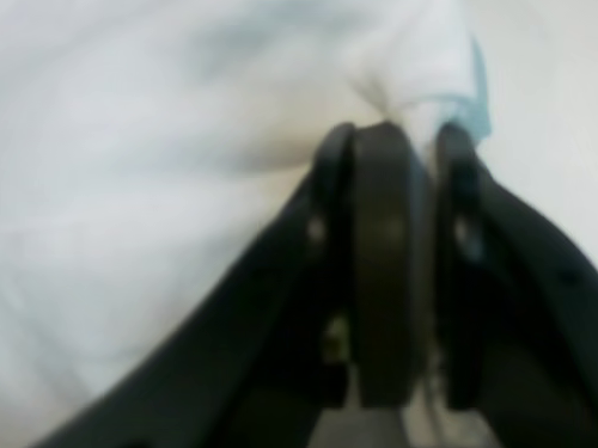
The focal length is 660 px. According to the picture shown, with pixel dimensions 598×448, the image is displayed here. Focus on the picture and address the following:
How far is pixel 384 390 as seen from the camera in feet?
0.316

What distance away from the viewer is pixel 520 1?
0.369 ft

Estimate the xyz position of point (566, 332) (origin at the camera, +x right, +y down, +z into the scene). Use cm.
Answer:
(2.9, 1.2, 6.8)

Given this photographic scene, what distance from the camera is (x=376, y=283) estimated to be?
9.2 cm

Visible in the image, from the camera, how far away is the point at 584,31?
0.352 feet

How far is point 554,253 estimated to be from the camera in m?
0.081

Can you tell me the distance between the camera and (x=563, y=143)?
10.8 centimetres

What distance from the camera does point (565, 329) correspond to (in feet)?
0.225

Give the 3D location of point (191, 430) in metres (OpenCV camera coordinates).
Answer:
(-0.009, 0.019, 0.062)

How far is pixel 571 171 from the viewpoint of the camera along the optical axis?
0.107 meters

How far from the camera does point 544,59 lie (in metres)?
0.110
